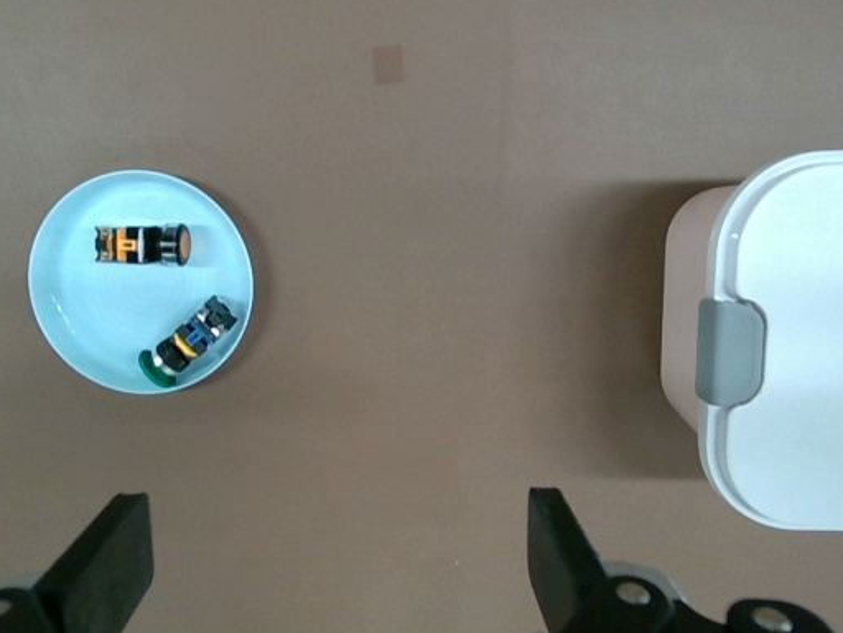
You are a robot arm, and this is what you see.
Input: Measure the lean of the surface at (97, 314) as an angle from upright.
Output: approximately 89°
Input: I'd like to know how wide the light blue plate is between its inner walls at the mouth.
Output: approximately 0.18 meters
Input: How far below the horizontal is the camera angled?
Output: approximately 77°
